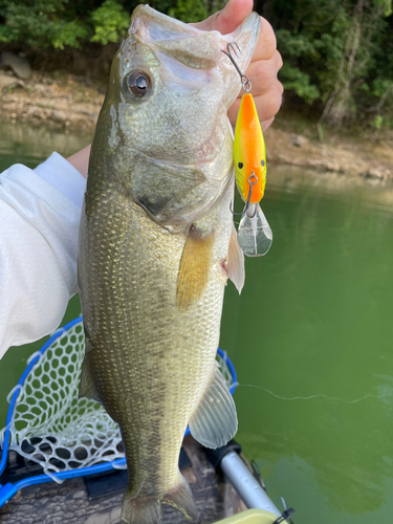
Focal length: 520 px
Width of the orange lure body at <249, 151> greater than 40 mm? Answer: No
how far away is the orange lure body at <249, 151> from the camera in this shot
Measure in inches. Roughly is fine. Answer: About 11 in
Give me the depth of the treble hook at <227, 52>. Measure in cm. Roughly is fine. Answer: About 28 cm
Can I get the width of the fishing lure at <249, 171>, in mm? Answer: About 16 mm
